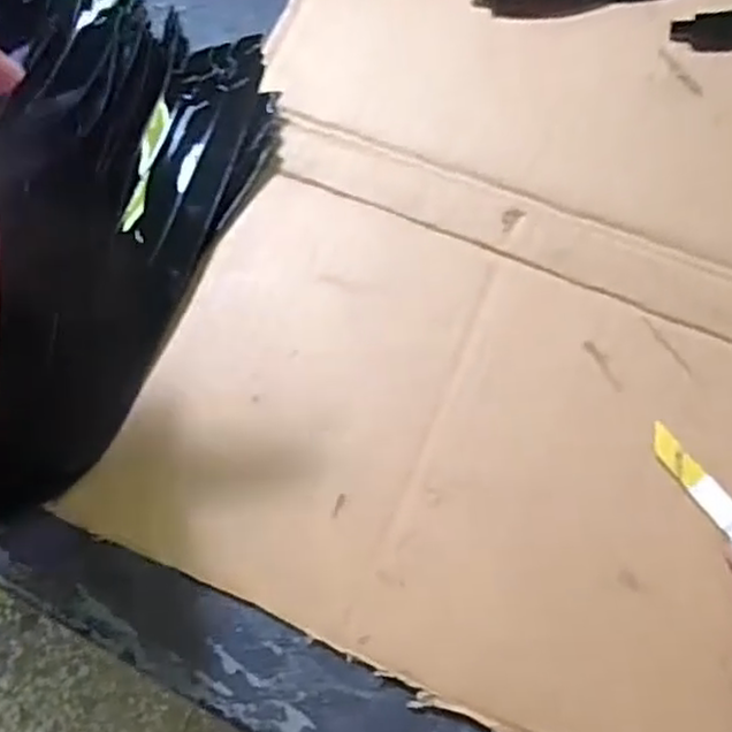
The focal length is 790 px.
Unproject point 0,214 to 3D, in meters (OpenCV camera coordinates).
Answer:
(-0.145, -0.060, 0.302)

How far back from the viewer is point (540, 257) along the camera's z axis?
32.4 centimetres

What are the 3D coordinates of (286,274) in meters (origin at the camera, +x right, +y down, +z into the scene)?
(-0.033, -0.038, 0.324)

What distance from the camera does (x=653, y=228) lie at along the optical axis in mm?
331

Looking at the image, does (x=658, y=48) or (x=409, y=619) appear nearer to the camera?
(x=409, y=619)

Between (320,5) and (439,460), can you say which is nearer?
(439,460)

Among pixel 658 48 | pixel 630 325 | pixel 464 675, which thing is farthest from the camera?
pixel 658 48

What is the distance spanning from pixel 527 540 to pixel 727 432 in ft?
0.273

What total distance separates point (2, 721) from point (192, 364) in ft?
3.038

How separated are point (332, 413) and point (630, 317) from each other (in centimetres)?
12.2

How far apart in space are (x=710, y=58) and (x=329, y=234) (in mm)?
179

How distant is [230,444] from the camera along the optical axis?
30.4 cm

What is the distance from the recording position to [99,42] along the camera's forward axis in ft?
1.127

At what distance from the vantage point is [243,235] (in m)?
0.327

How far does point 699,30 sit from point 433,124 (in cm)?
12.2

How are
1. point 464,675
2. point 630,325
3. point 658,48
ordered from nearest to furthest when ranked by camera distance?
point 464,675
point 630,325
point 658,48

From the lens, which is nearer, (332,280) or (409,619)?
(409,619)

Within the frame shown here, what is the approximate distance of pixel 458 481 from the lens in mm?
305

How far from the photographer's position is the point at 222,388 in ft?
1.015

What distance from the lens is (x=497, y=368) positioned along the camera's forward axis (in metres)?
0.315

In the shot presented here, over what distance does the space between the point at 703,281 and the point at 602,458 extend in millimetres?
82

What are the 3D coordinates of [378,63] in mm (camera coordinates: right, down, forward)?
(5, -135, 355)

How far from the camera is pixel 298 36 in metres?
0.354
